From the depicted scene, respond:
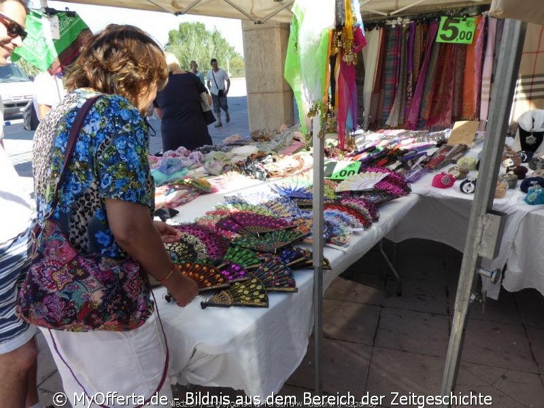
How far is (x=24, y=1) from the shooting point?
1.51m

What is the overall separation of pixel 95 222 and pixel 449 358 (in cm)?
123

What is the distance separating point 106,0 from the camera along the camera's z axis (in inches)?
137

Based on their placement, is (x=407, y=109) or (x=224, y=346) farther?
(x=407, y=109)

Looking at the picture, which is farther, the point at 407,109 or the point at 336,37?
the point at 407,109

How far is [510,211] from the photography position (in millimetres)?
2229

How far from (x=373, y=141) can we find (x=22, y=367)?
137 inches

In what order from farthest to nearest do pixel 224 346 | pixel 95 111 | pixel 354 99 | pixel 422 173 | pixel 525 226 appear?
pixel 422 173
pixel 525 226
pixel 354 99
pixel 224 346
pixel 95 111

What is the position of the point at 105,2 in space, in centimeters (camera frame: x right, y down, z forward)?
(-155, -189, 352)

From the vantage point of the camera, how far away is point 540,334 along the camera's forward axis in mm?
2422

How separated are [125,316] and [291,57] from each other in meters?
1.09

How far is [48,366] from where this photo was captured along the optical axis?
7.66 feet

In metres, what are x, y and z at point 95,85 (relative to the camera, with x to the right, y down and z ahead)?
(-0.49, -0.33, 1.05)

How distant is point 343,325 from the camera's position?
8.64 feet

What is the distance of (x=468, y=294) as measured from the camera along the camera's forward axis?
4.03 feet

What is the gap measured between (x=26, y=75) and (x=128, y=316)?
12118mm

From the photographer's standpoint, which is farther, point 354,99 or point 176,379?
point 354,99

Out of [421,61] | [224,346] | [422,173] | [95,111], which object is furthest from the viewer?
[421,61]

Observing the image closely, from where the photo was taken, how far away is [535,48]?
14.2ft

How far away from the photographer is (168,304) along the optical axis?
1403 mm

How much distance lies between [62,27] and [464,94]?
4.57 meters

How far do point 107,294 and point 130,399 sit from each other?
38 centimetres

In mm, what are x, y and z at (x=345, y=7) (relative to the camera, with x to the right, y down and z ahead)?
(242, -649, 1244)
